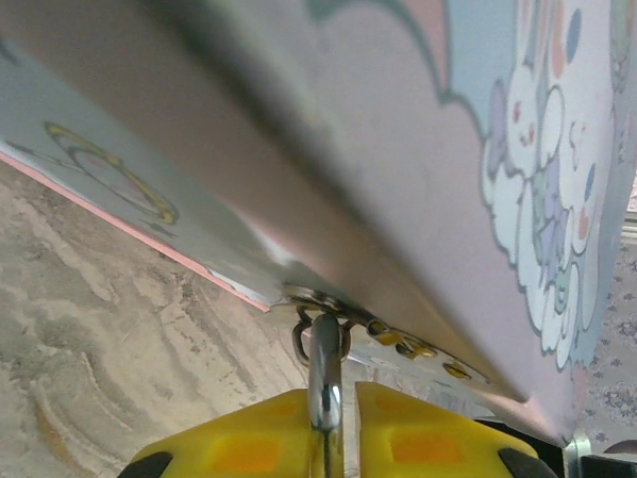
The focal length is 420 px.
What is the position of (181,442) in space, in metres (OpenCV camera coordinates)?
(-0.021, 0.031, 0.064)

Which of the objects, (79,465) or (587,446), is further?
(587,446)

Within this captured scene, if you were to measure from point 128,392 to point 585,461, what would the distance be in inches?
6.20

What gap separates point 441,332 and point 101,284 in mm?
69

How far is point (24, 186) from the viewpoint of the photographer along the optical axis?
0.075m

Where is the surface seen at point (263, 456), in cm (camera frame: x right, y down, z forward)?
(-0.8, 3.2, 6.1)

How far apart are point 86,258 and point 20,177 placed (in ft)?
0.062

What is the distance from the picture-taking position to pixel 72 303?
0.275 ft

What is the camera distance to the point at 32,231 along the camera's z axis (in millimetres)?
76

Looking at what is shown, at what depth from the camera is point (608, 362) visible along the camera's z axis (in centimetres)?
63.1

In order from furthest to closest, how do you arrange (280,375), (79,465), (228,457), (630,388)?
(630,388), (280,375), (79,465), (228,457)

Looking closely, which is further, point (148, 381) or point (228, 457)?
point (148, 381)

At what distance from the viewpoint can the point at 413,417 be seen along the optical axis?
2.76 inches

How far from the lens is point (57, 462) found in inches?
3.37

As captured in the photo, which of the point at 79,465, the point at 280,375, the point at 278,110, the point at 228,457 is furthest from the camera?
the point at 280,375

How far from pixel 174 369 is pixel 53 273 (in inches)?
1.52

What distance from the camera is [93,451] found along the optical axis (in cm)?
9.1

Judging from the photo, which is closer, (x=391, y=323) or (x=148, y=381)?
(x=391, y=323)

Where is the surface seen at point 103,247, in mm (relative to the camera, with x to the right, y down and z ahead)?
(-44, 2, 87)

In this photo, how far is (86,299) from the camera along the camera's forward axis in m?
0.086

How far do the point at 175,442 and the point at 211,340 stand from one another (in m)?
0.048

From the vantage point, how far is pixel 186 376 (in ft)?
0.352
